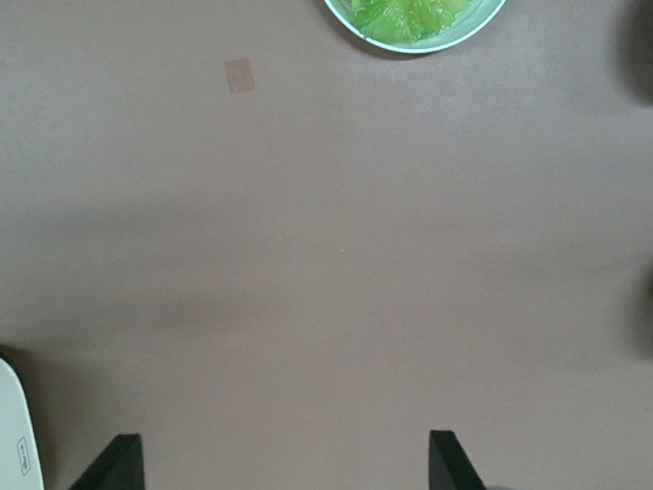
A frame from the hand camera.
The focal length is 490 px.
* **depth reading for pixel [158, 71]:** 46.3 cm
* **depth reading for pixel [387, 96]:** 48.5 cm
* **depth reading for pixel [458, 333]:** 54.9 cm
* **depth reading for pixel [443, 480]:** 12.9 cm
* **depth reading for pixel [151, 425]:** 54.8 cm
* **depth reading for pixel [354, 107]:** 48.5 cm
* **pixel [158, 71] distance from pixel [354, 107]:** 19.1 cm
